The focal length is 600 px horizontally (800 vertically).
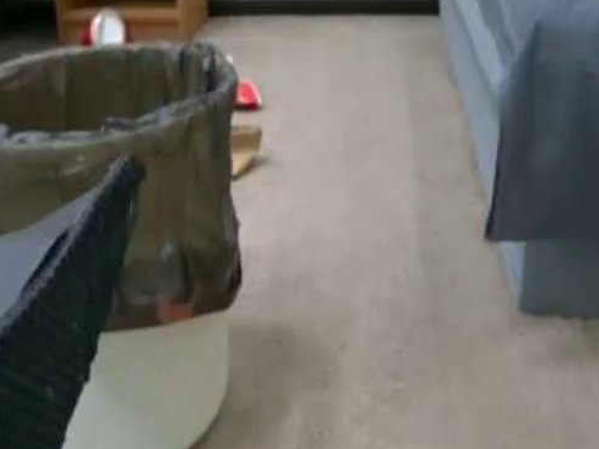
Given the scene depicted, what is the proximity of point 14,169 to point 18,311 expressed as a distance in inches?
16.05

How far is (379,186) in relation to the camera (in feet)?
3.291

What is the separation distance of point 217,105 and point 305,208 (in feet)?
1.544

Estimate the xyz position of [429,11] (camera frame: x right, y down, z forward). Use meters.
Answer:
(0.443, -0.545, 1.983)

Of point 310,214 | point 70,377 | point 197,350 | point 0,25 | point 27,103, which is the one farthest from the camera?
point 0,25

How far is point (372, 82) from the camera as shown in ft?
4.741

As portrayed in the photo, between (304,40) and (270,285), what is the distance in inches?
42.18

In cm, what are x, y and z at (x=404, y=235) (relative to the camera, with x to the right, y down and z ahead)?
(15.7, 1.2, 87.6)

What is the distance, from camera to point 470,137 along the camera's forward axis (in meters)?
1.138

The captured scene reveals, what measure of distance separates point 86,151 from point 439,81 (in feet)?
3.688

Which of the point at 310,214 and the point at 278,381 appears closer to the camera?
the point at 278,381

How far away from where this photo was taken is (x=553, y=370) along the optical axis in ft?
2.075

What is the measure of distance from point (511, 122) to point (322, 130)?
2.150ft

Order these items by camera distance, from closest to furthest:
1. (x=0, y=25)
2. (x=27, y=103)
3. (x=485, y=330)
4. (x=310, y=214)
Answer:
(x=27, y=103), (x=485, y=330), (x=310, y=214), (x=0, y=25)

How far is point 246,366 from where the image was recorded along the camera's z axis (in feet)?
2.220

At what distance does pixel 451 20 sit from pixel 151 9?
93.1 cm

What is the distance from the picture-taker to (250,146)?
1.086m

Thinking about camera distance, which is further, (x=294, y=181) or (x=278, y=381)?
(x=294, y=181)

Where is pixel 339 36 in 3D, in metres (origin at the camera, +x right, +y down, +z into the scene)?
(0.126, -0.431, 1.798)

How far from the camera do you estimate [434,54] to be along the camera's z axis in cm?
162.5

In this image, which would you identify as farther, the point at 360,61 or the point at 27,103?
the point at 360,61

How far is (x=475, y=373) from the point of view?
25.12 inches

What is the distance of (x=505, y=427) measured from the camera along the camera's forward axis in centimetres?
57.6
